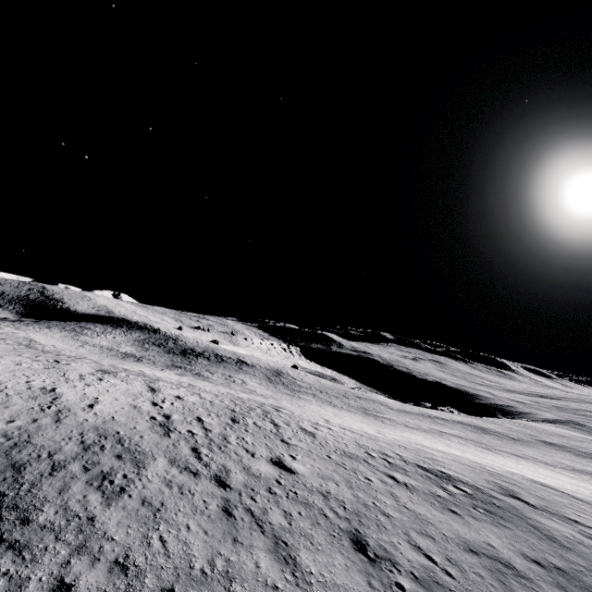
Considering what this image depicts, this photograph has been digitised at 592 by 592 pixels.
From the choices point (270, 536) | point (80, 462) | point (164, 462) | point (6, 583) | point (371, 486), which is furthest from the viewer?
point (371, 486)

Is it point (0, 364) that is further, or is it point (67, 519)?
point (0, 364)

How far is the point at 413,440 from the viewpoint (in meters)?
26.0

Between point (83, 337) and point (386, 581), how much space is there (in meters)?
69.9

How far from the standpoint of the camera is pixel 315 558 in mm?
7957

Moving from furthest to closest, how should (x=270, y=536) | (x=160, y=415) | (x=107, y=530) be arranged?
1. (x=160, y=415)
2. (x=270, y=536)
3. (x=107, y=530)

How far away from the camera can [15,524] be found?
705 cm

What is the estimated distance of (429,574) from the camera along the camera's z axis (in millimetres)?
8188

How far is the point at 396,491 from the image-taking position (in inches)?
497

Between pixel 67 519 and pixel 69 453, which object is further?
pixel 69 453

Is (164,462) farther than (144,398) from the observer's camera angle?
No

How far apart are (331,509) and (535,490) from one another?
1483 cm

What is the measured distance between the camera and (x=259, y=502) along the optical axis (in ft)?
32.2

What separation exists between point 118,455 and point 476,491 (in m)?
16.4

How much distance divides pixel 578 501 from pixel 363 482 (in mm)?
14244

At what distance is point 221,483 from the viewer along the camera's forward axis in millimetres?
10453

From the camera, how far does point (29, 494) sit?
806 centimetres

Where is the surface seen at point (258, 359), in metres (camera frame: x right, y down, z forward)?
(-9.82, 16.60, 77.56)

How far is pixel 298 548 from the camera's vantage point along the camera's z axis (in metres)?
8.19

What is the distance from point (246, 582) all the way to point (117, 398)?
13.1 meters

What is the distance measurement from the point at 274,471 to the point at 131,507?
5386 millimetres

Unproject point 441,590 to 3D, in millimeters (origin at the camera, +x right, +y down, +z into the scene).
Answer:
(3805, 7694, 7730)

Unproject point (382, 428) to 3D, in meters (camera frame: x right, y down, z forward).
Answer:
(8.88, 13.62, 30.38)
